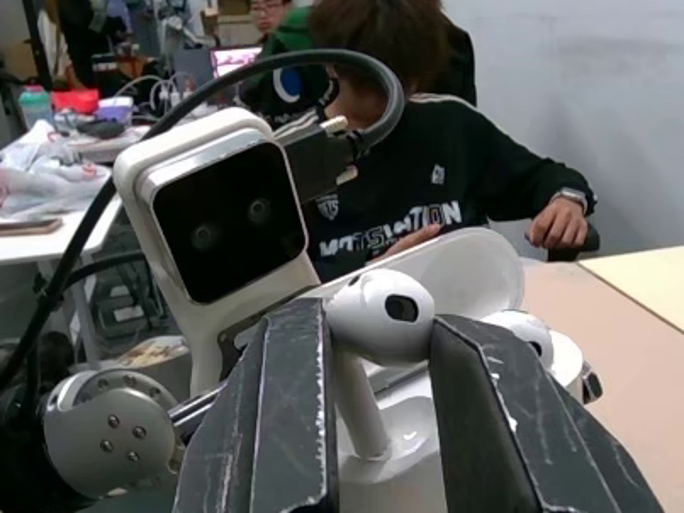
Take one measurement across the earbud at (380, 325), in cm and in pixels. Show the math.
Physical size: about 1.4 cm
Edge pixels: (380, 270), (380, 364)
Apparent size = 364 - 270 = 94 px
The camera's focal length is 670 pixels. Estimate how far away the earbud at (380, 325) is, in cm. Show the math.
Depth = focal length * physical size / apparent size = 670 * 1.4 / 94 = 10.0 cm
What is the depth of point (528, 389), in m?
0.072
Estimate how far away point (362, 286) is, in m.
0.102
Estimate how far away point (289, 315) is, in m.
0.090
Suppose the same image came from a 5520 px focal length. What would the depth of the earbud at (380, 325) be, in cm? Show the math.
Depth = focal length * physical size / apparent size = 5520 * 1.4 / 94 = 82.2 cm
